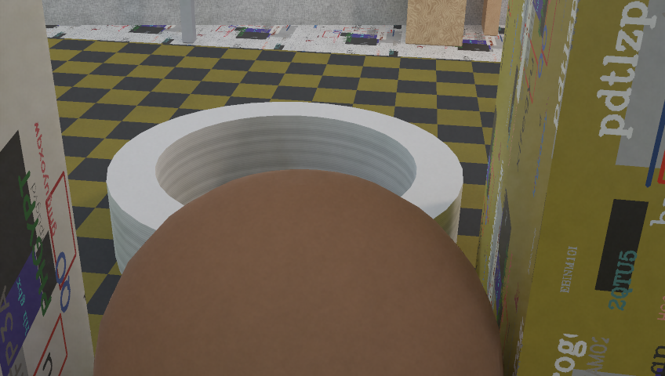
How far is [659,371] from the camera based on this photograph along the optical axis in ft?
0.37

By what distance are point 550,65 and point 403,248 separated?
0.03 meters

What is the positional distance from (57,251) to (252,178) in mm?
46

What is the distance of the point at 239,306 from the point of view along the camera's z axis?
0.327 feet

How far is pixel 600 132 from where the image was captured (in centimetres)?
9.7

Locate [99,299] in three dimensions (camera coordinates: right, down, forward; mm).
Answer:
(-61, 30, 202)

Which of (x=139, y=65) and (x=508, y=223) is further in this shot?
(x=139, y=65)

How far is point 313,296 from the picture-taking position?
3.92 inches

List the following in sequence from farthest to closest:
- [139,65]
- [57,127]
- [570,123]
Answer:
[139,65] > [57,127] > [570,123]

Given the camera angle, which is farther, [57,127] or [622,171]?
[57,127]

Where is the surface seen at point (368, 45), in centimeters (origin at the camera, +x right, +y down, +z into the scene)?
(12.3, -49.3, 264.1)

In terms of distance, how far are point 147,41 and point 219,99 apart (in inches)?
94.55

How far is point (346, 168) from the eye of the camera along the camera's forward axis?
0.26 m

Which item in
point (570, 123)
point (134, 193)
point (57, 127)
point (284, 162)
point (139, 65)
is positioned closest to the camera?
point (570, 123)

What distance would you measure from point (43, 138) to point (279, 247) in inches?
2.22

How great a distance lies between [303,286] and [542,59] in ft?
0.17

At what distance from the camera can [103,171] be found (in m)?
0.27

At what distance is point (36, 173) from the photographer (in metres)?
0.13

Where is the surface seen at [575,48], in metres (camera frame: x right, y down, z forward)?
(0.030, -0.017, 0.093)

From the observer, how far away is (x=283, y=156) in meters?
0.27

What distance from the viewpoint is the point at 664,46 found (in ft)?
0.30

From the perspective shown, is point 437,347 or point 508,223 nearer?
point 437,347

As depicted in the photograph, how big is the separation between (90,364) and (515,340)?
0.311 feet
